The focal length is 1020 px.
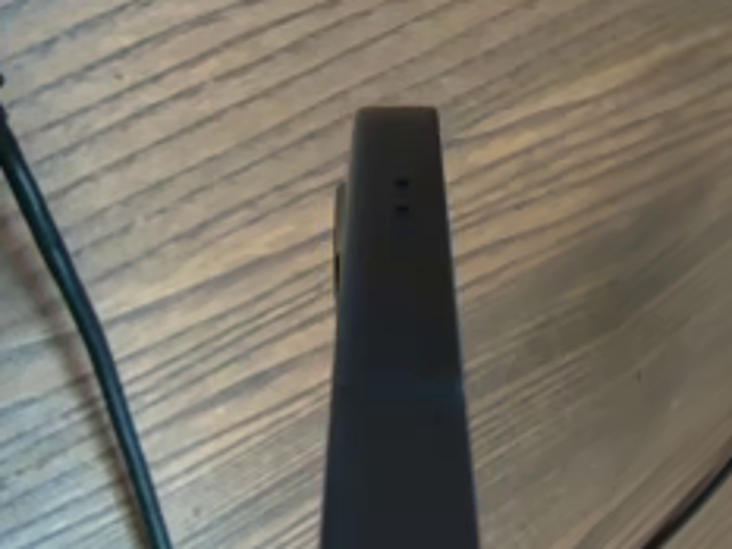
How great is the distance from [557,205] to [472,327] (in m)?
0.047

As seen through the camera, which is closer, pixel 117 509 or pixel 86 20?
pixel 86 20

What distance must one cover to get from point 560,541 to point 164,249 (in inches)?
7.94

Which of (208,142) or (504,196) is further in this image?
(504,196)

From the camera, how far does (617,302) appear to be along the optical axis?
1.146 ft

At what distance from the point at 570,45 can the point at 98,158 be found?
0.483 ft

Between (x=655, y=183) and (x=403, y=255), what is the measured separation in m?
0.261

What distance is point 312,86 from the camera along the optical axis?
0.830 feet

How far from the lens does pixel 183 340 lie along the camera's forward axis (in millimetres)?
251

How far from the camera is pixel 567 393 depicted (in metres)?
0.346

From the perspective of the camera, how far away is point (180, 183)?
239mm

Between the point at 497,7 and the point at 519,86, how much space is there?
0.081 feet

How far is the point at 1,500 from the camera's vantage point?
0.769 ft

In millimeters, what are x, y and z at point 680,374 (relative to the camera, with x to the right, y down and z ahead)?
(120, 38, 384)

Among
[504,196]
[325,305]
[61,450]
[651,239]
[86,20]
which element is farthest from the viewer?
[651,239]

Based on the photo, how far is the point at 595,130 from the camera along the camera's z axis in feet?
1.045

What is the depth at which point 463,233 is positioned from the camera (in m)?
0.297

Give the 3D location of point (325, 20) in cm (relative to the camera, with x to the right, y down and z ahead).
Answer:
(-1.0, -6.2, 25.0)

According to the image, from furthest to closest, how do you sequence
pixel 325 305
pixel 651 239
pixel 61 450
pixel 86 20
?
pixel 651 239 → pixel 325 305 → pixel 61 450 → pixel 86 20

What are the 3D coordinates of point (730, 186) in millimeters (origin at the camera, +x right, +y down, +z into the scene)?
(135, -33, 371)

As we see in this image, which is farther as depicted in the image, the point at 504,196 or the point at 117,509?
the point at 504,196

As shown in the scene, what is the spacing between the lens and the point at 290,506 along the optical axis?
286 millimetres

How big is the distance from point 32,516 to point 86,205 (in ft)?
0.243
